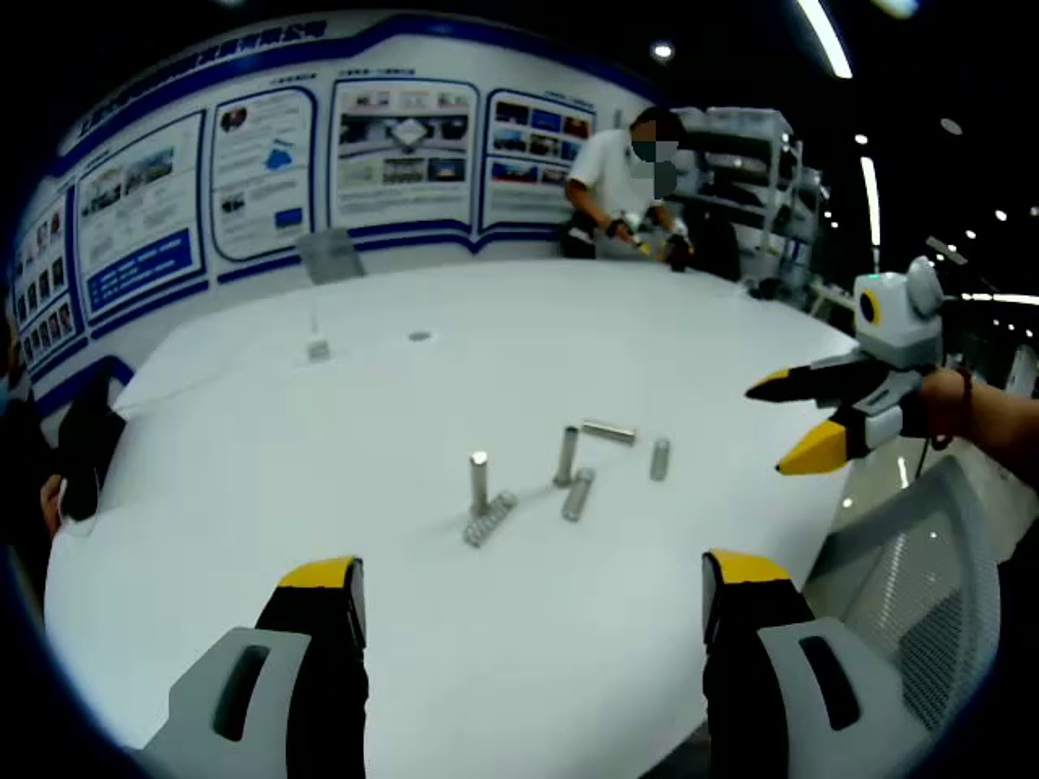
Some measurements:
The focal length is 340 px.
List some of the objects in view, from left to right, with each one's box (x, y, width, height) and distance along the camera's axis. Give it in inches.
- metal spring: [463, 492, 55, 57], 9.6 in
- metal cylindrical pin: [469, 451, 20, 65], 10.1 in
- metal cylindrical pin: [554, 425, 24, 62], 11.4 in
- metal cylindrical pin: [562, 467, 32, 54], 11.3 in
- metal cylindrical pin: [581, 419, 55, 26], 14.1 in
- metal cylindrical pin: [649, 438, 21, 44], 12.7 in

